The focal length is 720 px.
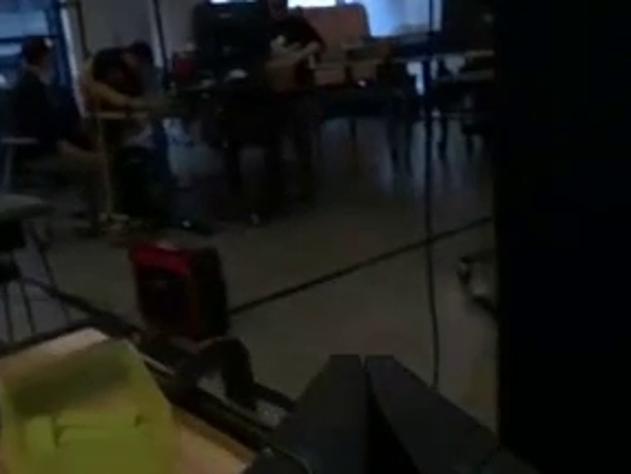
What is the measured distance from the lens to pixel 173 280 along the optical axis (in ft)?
9.672

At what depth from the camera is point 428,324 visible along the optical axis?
297.1 cm

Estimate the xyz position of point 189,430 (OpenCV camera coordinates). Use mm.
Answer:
(-115, 177, 648)

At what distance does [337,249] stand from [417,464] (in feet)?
13.093

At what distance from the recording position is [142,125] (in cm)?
473.3

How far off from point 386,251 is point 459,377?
1.533m

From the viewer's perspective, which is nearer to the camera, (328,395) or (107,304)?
(328,395)

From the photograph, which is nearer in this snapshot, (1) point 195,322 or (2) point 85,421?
(2) point 85,421

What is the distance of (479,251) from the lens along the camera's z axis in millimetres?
3747

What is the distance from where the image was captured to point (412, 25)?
17.866 ft

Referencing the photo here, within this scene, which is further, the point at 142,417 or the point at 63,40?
the point at 63,40

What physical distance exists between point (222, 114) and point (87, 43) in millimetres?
1350

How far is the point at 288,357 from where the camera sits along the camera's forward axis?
276.0cm

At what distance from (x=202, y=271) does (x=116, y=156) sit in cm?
204.6

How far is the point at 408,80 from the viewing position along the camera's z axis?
17.158 ft

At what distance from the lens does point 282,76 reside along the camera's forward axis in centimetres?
466.7

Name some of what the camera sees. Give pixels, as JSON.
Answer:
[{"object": "yellow bin", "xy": [87, 428]}]

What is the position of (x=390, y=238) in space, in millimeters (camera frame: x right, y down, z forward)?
(439, 10, 4233)
